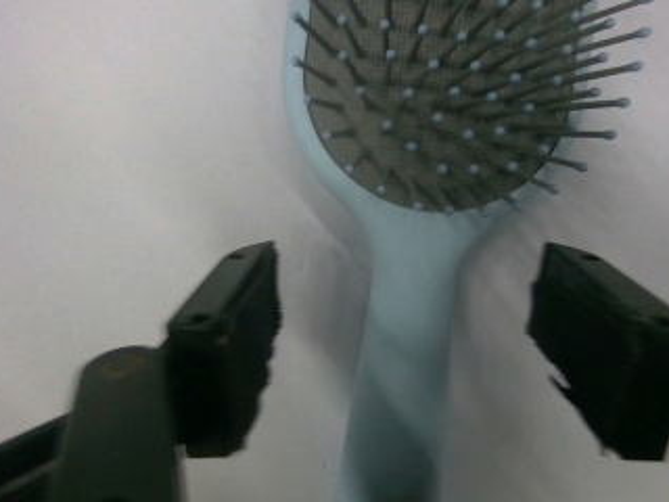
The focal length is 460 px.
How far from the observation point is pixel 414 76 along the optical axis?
0.276ft

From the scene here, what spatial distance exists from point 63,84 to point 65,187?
0.026m

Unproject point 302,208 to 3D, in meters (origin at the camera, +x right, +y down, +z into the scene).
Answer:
(-0.008, -0.011, 0.123)

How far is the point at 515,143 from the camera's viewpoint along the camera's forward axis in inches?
3.33

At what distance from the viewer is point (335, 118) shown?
0.086 metres

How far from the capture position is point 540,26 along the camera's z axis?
82mm

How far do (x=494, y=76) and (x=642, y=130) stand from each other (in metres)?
0.067

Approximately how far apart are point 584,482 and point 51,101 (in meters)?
0.182

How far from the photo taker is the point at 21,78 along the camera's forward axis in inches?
4.69

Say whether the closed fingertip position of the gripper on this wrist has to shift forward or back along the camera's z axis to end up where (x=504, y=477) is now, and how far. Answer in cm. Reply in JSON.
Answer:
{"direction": "forward", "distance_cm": 1.9}

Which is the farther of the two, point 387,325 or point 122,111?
point 122,111

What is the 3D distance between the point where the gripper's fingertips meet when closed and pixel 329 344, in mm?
30

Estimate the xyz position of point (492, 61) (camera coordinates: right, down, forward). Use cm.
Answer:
(3.0, -3.6, 8.4)

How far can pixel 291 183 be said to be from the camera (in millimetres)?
122

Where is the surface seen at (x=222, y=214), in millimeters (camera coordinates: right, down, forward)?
(-29, -10, 123)

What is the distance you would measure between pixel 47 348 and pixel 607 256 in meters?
0.157

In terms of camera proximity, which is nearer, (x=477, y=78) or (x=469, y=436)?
(x=477, y=78)

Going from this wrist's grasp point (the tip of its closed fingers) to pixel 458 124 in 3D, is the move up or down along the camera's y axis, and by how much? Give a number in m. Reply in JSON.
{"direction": "up", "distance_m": 0.030}

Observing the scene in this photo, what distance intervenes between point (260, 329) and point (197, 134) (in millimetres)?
64

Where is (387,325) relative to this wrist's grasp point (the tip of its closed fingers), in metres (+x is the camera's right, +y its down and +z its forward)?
(-0.005, 0.009, -0.020)

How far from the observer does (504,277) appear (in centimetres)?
12.5

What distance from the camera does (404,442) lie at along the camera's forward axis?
92 mm

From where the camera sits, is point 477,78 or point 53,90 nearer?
point 477,78

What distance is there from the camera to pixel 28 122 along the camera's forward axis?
0.395 feet

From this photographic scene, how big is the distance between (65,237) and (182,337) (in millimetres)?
78
